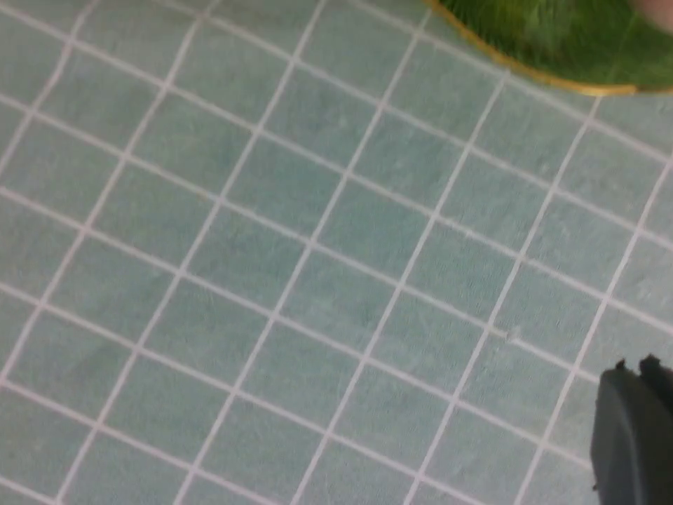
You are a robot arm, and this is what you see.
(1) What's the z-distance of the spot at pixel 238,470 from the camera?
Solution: About 0.304 m.
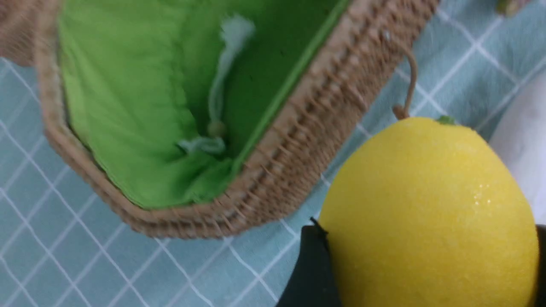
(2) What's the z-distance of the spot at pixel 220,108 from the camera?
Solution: About 0.317 m.
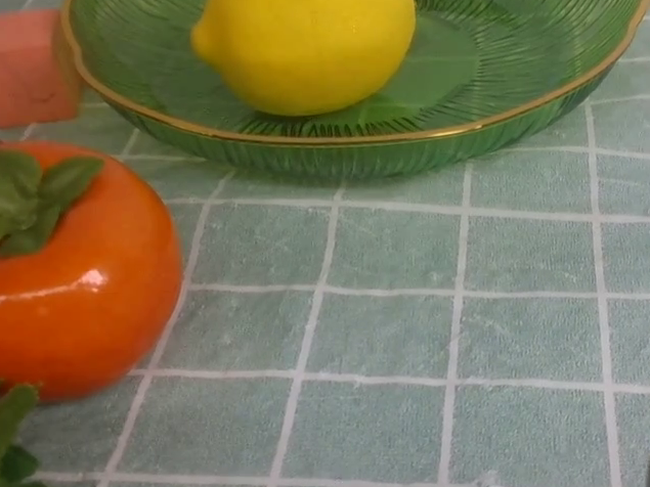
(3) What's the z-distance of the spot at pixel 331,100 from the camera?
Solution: About 0.395 m.
